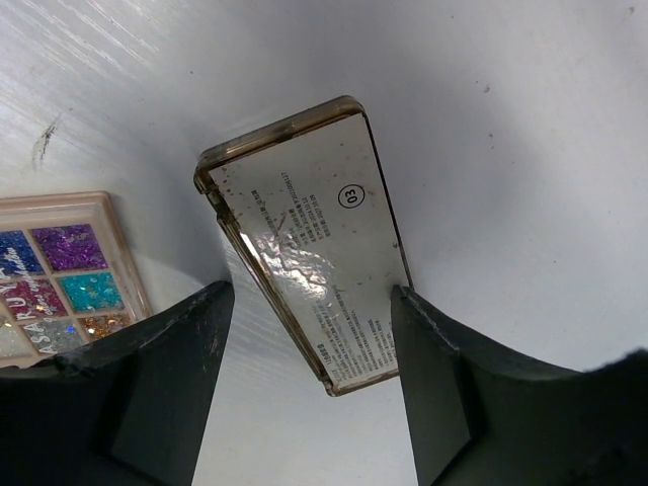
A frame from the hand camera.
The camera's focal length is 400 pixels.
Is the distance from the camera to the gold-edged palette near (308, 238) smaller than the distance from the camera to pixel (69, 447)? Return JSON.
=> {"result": false}
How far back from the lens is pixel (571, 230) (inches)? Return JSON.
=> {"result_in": 6.4}
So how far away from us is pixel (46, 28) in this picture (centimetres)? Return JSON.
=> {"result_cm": 9.3}
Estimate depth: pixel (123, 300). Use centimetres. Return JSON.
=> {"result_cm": 14.0}
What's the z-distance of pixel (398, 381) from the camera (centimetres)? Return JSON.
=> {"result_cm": 21.0}
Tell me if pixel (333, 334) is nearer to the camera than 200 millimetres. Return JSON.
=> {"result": true}
